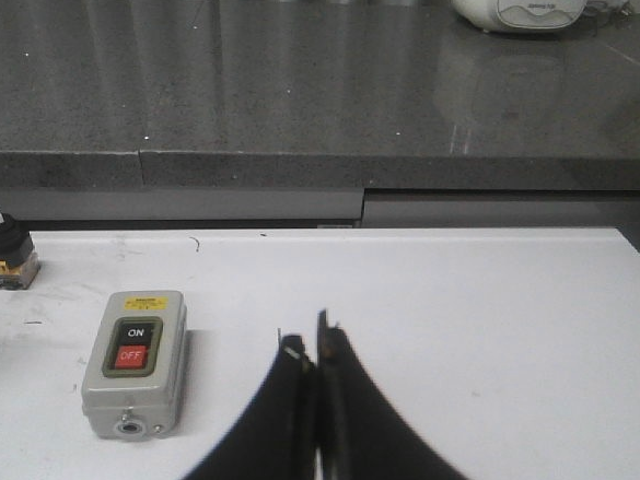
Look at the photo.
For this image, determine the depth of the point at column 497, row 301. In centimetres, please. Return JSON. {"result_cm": 51.1}
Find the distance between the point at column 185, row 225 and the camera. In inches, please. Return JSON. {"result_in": 22.7}
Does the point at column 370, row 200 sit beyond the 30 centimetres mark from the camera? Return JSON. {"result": true}
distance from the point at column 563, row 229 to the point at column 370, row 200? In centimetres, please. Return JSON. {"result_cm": 22.5}
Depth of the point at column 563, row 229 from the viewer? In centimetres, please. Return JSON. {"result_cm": 61.9}
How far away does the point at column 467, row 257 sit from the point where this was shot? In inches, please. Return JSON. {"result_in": 22.2}
